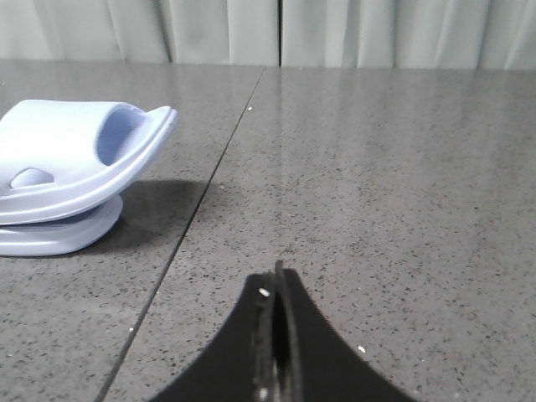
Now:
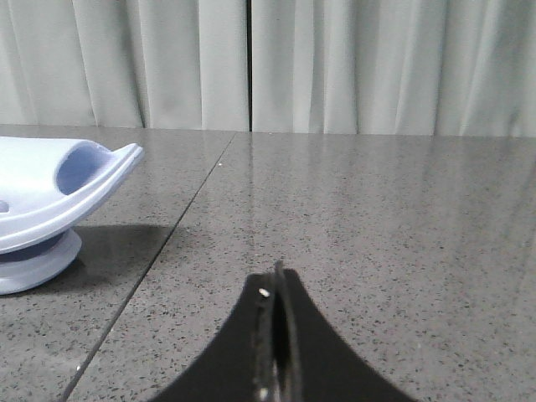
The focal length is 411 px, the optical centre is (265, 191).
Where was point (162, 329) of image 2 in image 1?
[204, 292]
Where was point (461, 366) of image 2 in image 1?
[488, 337]
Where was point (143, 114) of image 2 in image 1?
[169, 48]
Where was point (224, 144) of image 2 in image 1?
[253, 83]
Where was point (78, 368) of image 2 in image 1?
[130, 329]
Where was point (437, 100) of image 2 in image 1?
[484, 30]
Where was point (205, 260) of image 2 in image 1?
[240, 221]
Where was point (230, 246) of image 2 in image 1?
[264, 205]
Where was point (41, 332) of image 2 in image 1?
[94, 294]
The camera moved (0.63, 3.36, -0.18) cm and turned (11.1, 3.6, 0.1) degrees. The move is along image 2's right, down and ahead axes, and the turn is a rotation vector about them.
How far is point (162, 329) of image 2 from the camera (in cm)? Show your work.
In image 1: (204, 292)
Lens distortion: small
With the camera's turn undone = (204, 292) rotated by (-11.1, -3.6, -0.1) degrees = (172, 384)
Disparity in y = 384 - 329 = 55 px
Pixels from centre = 384 - 191 = 193 px
Depth = (focal length * move down - pixels from centre * move ahead) / disparity = (411 * 3.36 - 193 * (-0.18)) / 55 = (1380.96 - (-34.74)) / 55 = 1415.7 / 55 = 25.7 cm
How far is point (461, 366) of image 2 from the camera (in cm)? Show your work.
In image 1: (488, 337)
Lens distortion: small
With the camera's turn undone = (488, 337) rotated by (-11.1, -3.6, -0.1) degrees = (475, 427)
Disparity in y = 427 - 366 = 61 px
Pixels from centre = 427 - 191 = 236 px
Depth = (focal length * move down - pixels from centre * move ahead) / disparity = (411 * 3.36 - 236 * (-0.18)) / 61 = (1380.96 - (-42.48)) / 61 = 1423.44 / 61 = 23.3 cm
